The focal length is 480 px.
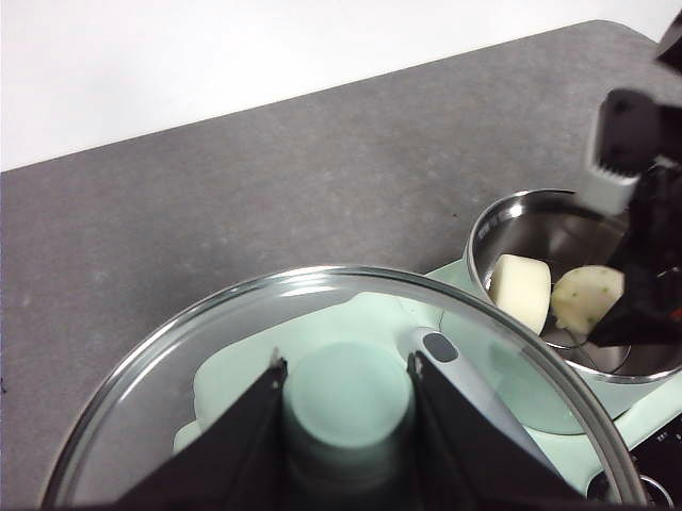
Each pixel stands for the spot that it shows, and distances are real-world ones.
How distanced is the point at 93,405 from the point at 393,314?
10.7 cm

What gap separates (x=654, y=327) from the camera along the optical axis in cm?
26.9

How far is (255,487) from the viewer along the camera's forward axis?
83 mm

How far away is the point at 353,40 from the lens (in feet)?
2.19

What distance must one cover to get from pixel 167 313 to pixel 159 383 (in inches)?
11.78

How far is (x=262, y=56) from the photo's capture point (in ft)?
2.02

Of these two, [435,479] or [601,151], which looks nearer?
[435,479]

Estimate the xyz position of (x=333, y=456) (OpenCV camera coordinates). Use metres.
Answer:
(-0.003, 0.040, 0.096)

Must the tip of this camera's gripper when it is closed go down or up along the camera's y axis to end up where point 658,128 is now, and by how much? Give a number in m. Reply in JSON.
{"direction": "up", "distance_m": 0.094}

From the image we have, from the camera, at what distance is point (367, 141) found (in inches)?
24.69

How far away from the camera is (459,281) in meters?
0.35

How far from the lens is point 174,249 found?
1.617ft

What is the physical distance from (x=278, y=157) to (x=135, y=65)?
0.605ft

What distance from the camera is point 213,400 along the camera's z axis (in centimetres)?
17.6

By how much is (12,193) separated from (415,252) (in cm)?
44.2

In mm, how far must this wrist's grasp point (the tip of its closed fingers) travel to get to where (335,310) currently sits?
67

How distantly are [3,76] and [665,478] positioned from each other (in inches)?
26.15

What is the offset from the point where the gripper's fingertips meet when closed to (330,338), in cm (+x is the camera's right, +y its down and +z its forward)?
(-0.8, 0.2, 6.4)

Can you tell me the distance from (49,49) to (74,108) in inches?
2.75

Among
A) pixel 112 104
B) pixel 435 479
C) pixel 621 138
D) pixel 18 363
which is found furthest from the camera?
pixel 112 104

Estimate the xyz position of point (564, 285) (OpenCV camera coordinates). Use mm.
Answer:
(157, 22, 355)

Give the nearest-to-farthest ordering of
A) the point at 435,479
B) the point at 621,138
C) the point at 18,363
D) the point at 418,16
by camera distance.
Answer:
the point at 435,479 < the point at 621,138 < the point at 18,363 < the point at 418,16

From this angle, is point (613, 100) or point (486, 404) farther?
point (613, 100)

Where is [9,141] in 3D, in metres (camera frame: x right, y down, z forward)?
(-0.373, -0.126, 0.532)

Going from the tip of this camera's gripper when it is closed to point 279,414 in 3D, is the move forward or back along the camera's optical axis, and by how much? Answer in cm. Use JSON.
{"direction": "back", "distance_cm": 2.1}

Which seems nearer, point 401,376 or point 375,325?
point 401,376

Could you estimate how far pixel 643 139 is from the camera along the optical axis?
0.24m
